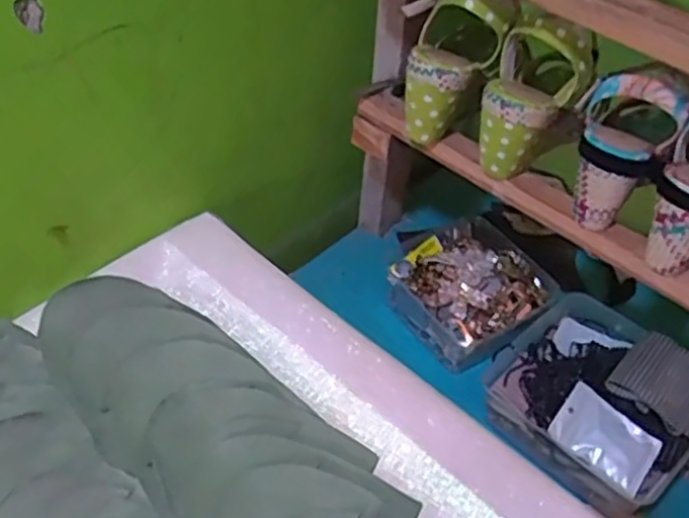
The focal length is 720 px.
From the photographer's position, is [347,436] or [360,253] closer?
[347,436]

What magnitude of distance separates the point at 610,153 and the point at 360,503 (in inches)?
13.41

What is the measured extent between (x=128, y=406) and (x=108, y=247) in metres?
0.183

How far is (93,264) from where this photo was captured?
2.335ft

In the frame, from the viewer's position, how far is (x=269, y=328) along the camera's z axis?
67.9 centimetres

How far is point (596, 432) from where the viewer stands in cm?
69.7

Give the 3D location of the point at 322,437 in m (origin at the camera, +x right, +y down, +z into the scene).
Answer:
(-0.018, 0.149, 0.606)

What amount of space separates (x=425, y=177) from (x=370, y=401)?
1.425ft

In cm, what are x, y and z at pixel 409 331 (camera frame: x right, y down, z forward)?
(7.7, 8.5, 85.0)

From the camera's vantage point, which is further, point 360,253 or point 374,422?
point 360,253

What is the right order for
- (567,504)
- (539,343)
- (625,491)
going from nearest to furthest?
(567,504), (625,491), (539,343)

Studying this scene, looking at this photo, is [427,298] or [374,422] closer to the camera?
[374,422]

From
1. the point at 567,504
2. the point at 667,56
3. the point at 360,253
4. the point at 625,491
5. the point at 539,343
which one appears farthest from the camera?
the point at 360,253

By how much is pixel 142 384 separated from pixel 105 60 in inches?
10.69

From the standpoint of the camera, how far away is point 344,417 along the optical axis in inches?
24.42

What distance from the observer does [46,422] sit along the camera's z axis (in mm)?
593

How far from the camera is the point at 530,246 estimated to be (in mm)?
985

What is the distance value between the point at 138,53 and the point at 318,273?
38.6 centimetres

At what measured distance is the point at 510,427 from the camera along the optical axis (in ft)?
2.432

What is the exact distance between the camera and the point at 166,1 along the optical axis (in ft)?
1.992

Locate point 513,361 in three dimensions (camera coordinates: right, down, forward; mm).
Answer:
(183, 111, 778)

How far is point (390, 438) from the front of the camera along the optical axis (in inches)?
24.08

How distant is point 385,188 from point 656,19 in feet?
1.540
